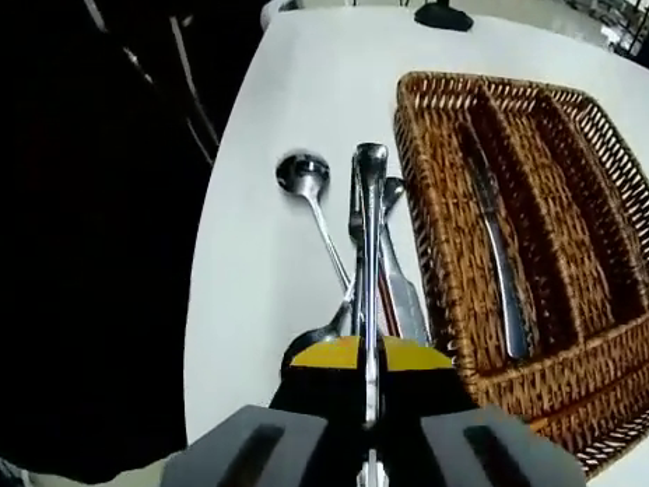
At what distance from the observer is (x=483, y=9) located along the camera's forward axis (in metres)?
2.037

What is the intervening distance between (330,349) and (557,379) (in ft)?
0.596

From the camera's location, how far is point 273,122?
28.8 cm

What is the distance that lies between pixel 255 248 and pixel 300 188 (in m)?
0.060

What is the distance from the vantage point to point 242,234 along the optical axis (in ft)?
0.775

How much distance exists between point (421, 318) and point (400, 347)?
0.095 m

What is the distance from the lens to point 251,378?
189 millimetres

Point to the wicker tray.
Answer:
(630, 363)

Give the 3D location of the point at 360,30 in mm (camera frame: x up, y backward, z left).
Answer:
(326, -367, -44)

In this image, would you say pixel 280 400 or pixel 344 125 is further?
pixel 344 125

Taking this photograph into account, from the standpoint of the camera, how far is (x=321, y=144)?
26.7 cm

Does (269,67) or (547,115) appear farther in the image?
(269,67)

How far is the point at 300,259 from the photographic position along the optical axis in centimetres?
22.1

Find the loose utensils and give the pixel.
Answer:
(323, 235)

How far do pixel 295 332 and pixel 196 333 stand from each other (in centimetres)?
7.9

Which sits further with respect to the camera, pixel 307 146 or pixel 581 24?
pixel 581 24

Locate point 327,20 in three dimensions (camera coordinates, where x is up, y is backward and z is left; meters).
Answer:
(0.368, -0.391, 0.008)

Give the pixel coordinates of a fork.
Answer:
(369,265)

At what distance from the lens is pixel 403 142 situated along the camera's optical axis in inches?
9.26

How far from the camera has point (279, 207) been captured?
243 mm
